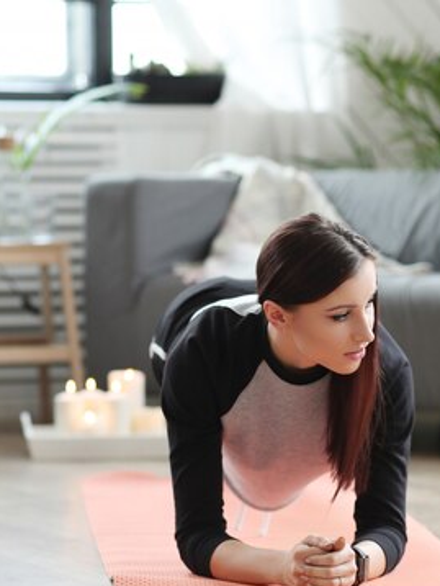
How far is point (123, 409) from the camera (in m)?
3.887
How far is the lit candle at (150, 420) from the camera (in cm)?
390.4
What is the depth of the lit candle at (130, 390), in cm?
396.3
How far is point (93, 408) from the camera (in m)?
3.883
